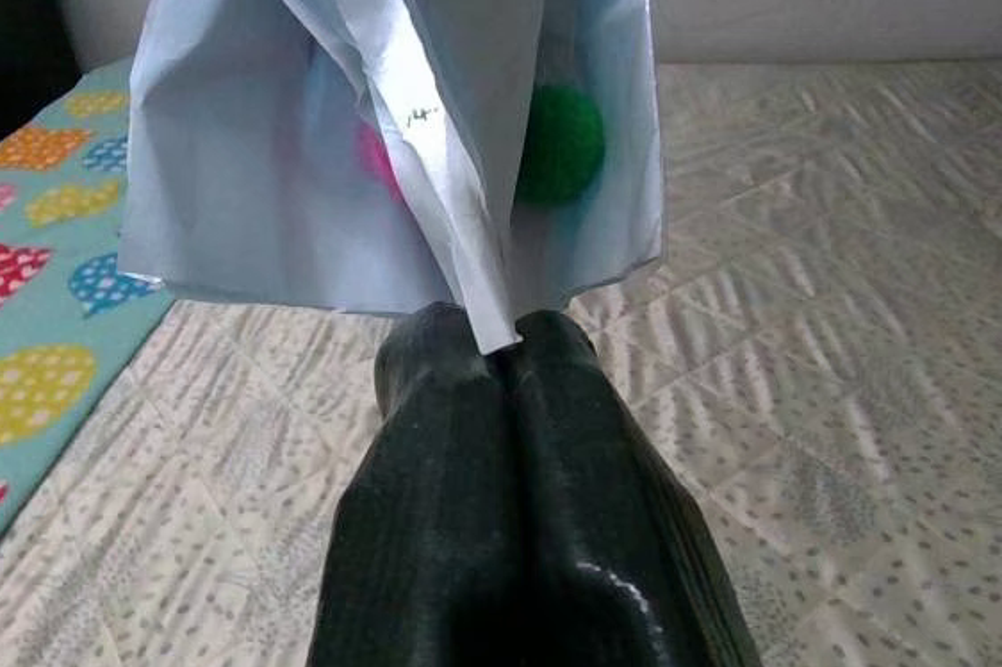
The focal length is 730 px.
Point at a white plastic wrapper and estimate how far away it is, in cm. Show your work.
Position in the image: (311, 18)
Opposite edges: (131, 118), (655, 118)
Size in pixels = 655 - 131 = 524 px
Actual size: about 8.0 cm
Depth = focal length * actual size / size in pixels = 730 * 8.0 / 524 = 11.1 cm
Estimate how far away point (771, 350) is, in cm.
66.2
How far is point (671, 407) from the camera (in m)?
0.609
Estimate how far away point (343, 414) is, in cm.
62.3
